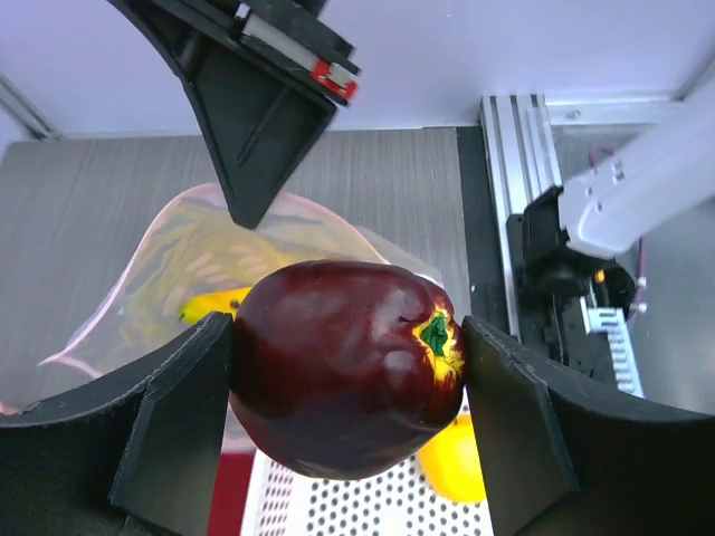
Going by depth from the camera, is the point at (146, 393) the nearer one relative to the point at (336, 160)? yes
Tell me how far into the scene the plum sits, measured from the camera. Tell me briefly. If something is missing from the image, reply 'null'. 12 cm or so.
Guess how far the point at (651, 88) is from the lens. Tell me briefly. That's 62 cm.
